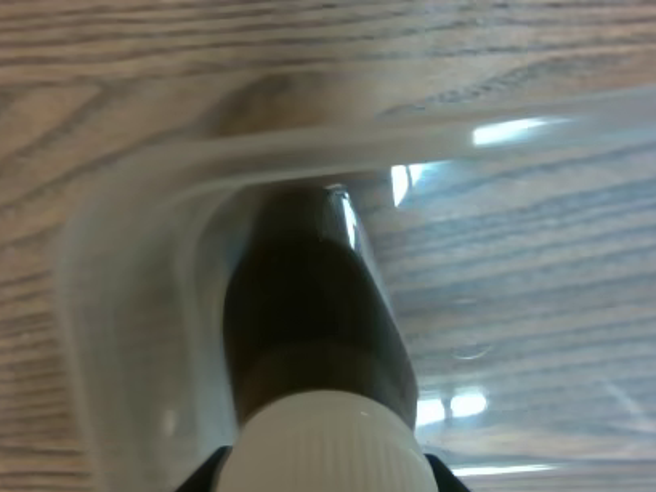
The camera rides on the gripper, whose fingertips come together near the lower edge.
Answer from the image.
Do you need to move left to be aligned with the container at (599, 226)?
1) Yes 2) No
Answer: 2
Teleop check — nudging the hand 7 centimeters forward, would it still be short of the container?
1) No 2) Yes
Answer: 2
Which direction along the image's vertical axis must the gripper shift to point at the container?
1) down 2) up
Answer: 2
